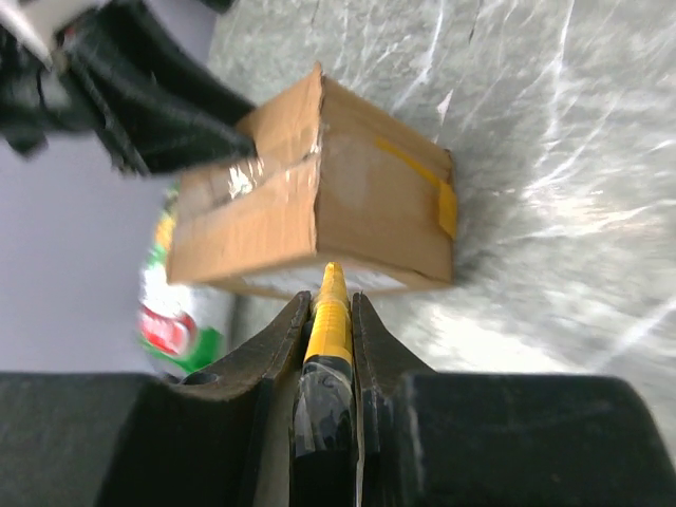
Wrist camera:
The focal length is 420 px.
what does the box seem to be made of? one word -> cardboard
Estimate depth: the spot near (330, 318). -> Roughly 11.4 centimeters.
Which is nearer to us in this shot, the spot at (55, 135) or the box near (318, 202)? -> The box near (318, 202).
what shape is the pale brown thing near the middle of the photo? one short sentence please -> it's a boxy, rectangular block shape with flat sides.
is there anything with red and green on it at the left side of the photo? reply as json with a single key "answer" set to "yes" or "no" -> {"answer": "yes"}
